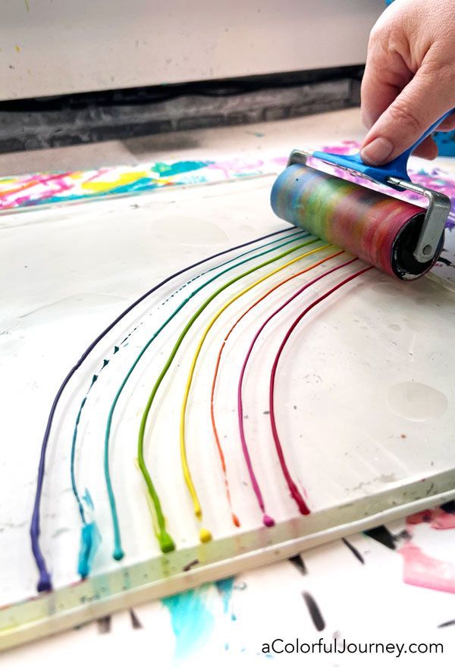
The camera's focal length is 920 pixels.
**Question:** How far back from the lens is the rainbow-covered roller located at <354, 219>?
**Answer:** about 48.6 centimetres

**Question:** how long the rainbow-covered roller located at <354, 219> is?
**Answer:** about 9.5 centimetres

